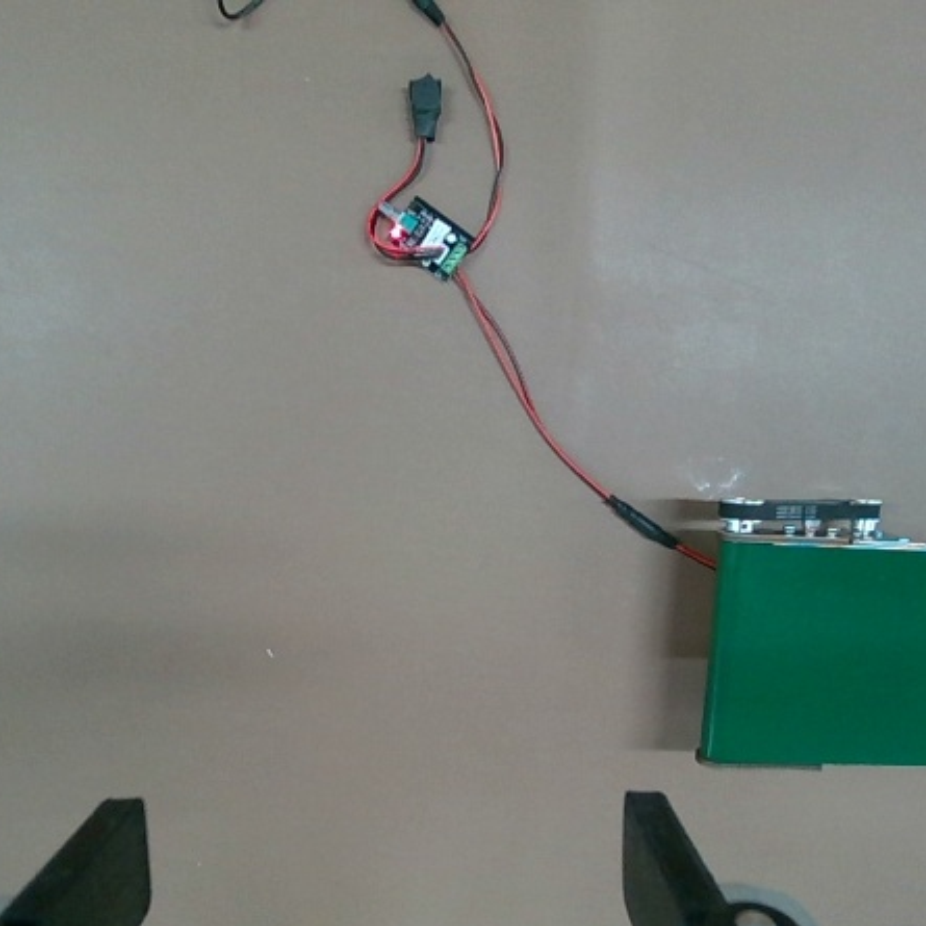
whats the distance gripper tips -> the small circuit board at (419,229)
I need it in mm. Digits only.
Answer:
444
